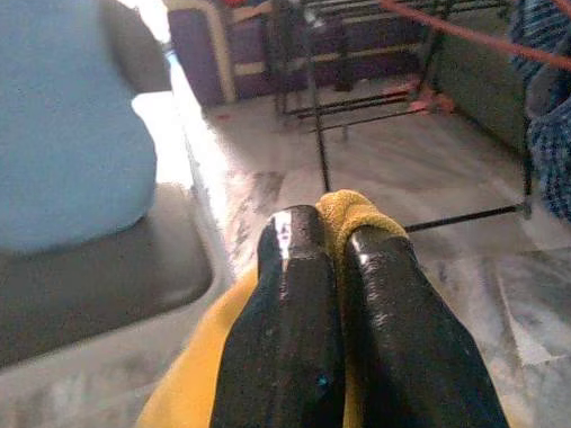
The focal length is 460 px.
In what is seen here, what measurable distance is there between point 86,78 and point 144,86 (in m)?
0.10

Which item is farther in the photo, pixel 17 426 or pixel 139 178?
pixel 17 426

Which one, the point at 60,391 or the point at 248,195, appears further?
the point at 248,195

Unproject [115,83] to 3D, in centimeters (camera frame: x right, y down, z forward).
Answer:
(-24.7, -19.0, 67.2)

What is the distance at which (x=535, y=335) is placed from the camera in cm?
96.5

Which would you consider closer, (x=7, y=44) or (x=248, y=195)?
(x=7, y=44)

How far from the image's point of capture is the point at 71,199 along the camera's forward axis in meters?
0.68

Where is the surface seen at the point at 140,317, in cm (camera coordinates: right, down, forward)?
(-18.0, 12.8, 57.7)

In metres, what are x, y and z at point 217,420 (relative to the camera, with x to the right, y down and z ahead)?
(-0.009, 0.027, 0.060)

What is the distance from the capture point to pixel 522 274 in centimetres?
110.6

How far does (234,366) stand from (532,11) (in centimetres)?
83.8

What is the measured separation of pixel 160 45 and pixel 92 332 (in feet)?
1.46

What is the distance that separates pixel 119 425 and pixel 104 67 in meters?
0.66

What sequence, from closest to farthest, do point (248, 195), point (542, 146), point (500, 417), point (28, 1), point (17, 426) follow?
point (500, 417) < point (28, 1) < point (542, 146) < point (17, 426) < point (248, 195)

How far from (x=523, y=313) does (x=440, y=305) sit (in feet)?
3.60

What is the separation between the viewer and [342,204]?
3.83 inches

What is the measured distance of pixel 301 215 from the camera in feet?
0.29

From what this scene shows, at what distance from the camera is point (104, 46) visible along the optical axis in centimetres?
66.3

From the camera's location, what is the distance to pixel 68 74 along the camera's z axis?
0.64 m

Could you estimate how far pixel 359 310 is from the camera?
0.07 m

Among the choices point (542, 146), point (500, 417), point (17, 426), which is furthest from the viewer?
point (17, 426)

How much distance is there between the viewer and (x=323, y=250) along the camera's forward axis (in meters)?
0.08

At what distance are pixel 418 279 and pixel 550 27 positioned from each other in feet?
2.59
